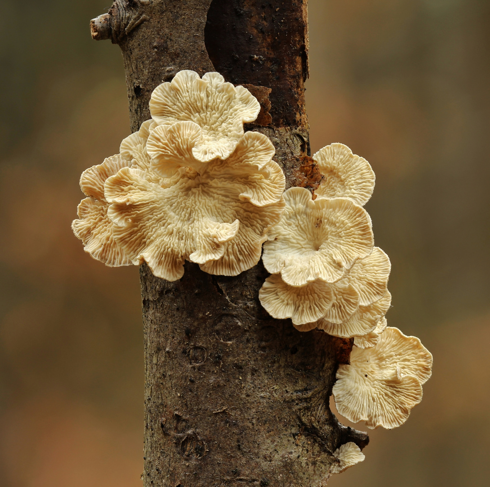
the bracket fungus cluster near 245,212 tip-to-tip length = 5.7 cm
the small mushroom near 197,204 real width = 2.6 cm
